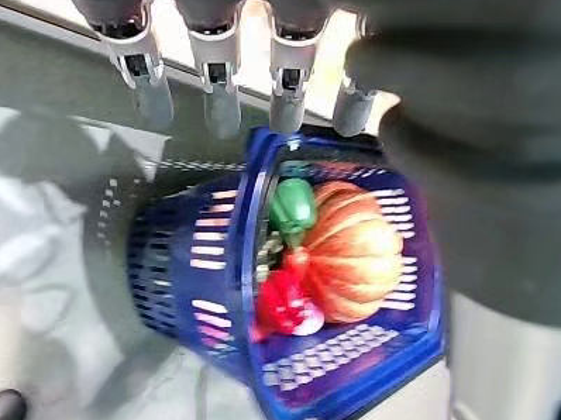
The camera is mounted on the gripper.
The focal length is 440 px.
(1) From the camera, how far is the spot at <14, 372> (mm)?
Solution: The camera is 575 mm from the spot at <14, 372>.
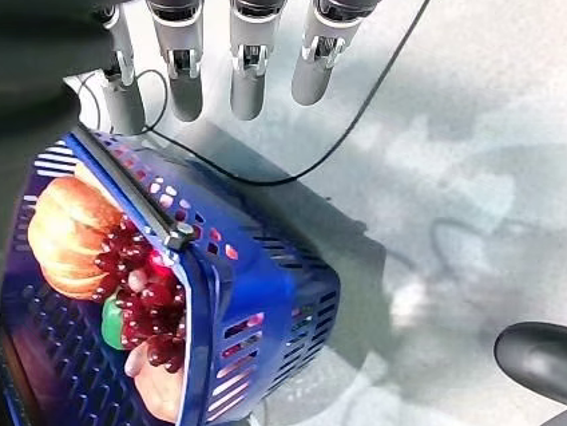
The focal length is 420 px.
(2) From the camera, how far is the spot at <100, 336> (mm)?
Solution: The camera is 566 mm from the spot at <100, 336>.
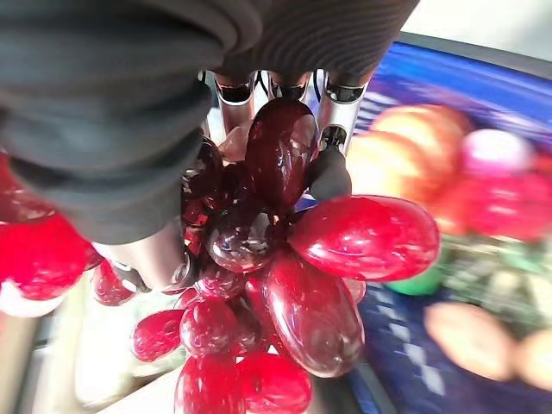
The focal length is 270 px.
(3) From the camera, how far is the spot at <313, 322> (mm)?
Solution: The camera is 77 mm from the spot at <313, 322>.
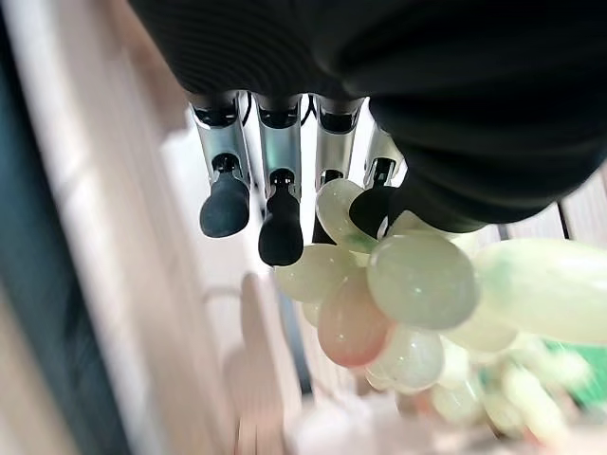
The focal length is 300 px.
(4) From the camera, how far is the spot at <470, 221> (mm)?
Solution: The camera is 73 mm from the spot at <470, 221>.
